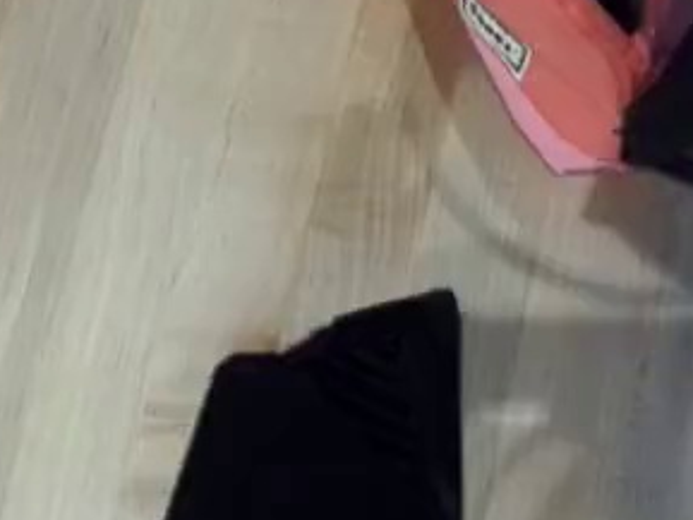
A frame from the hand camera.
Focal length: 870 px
* **pixel (497, 295) z-depth (cm):** 33.2
* **pixel (653, 185) z distance from camera (cm):** 32.7
* **pixel (622, 446) / pixel (471, 245) distance (cm):** 9.5
* **distance camera to pixel (471, 245) (cm):** 33.7
